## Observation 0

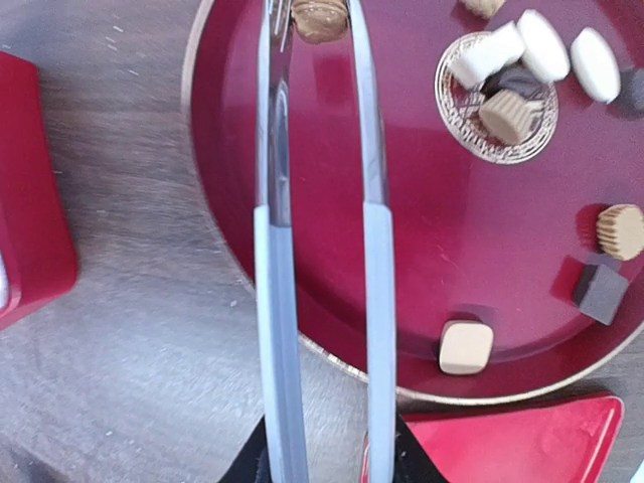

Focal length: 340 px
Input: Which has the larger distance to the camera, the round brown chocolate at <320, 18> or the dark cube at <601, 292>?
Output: dark cube
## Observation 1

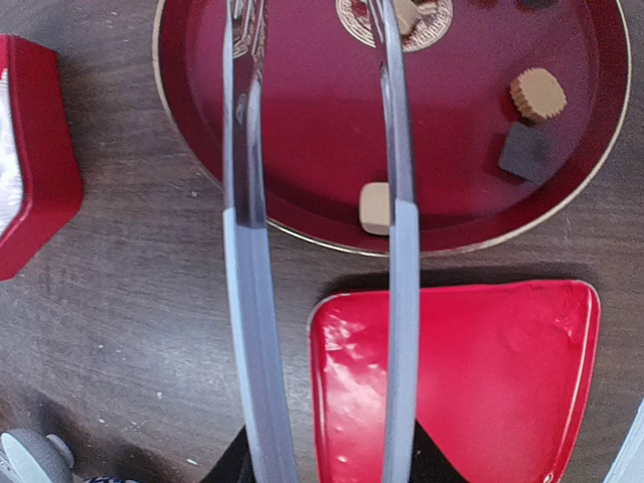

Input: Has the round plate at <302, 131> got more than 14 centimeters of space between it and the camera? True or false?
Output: true
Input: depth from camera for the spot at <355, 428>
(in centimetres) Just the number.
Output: 20.4
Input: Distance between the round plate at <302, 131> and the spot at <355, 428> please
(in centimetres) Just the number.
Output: 19.1
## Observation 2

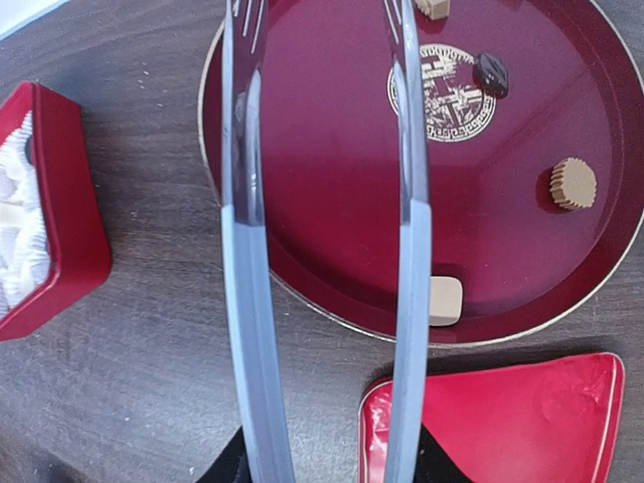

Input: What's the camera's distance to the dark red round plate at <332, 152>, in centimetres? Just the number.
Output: 20.2
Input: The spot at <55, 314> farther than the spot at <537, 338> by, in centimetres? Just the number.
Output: 4.8
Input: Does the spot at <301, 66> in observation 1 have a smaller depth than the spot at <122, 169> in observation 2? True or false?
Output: true
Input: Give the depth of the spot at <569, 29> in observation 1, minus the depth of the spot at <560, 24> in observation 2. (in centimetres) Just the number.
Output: -2.7
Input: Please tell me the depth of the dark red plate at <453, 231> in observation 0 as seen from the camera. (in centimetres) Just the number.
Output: 15.7
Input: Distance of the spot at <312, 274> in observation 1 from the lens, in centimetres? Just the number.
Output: 20.0
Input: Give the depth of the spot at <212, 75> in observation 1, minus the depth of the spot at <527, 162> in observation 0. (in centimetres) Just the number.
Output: 4.3
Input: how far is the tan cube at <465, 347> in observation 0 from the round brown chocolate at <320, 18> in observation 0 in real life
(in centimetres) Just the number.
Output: 15.2
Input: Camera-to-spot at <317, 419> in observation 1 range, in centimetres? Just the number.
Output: 20.2
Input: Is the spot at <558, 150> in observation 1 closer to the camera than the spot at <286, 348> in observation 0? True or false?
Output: false
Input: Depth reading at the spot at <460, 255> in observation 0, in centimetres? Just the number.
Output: 15.8
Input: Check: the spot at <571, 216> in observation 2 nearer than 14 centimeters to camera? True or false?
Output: false
